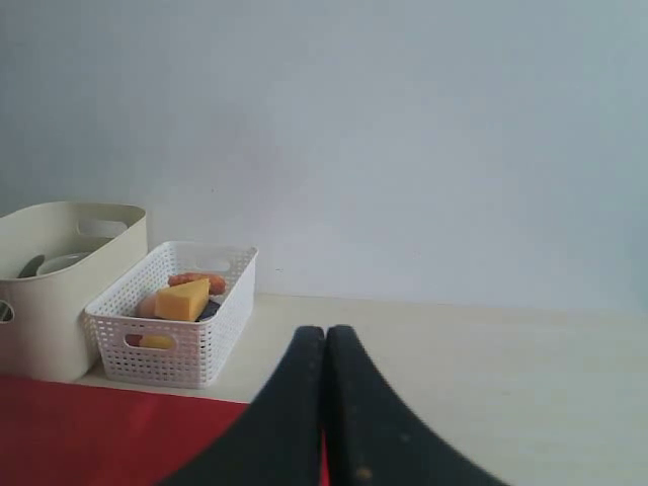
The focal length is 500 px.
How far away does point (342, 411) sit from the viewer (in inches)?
3.17

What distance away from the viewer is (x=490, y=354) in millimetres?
624

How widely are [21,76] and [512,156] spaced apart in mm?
660

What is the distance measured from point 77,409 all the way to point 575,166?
2.108 ft

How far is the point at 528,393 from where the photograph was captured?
21.91 inches

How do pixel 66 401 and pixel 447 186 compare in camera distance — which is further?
pixel 447 186

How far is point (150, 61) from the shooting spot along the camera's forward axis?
651mm

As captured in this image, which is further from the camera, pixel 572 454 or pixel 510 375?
pixel 510 375

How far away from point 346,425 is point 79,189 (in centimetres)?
75.0

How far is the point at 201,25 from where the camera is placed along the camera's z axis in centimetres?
62.8

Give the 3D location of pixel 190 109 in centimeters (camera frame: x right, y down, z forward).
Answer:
(-17.6, -15.2, 67.0)

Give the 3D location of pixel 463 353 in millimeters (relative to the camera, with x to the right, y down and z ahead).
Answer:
(175, 162, 624)

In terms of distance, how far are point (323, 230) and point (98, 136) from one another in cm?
33.9

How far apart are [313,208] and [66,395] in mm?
371

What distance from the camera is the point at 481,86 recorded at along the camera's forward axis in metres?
0.622

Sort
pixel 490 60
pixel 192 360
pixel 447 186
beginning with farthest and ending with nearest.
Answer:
1. pixel 447 186
2. pixel 490 60
3. pixel 192 360

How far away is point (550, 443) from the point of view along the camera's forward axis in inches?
19.15

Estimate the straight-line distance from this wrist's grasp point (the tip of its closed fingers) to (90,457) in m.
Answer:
0.423

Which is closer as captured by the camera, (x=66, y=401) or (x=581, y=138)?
(x=66, y=401)

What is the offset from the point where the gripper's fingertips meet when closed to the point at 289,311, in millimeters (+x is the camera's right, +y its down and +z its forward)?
(-50, 93, 600)

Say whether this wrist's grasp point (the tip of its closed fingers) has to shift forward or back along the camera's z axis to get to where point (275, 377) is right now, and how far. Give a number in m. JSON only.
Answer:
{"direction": "back", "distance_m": 0.029}

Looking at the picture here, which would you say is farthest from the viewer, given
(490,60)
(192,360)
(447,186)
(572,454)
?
(447,186)

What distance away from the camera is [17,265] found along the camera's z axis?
2.199ft

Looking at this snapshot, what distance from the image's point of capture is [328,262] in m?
0.736

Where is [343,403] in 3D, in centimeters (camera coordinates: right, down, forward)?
(0.4, 3.0, 8.3)

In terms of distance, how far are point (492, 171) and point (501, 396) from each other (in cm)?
28.2

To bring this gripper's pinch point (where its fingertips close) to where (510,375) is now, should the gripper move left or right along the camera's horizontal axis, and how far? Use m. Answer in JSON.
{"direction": "right", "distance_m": 0.218}
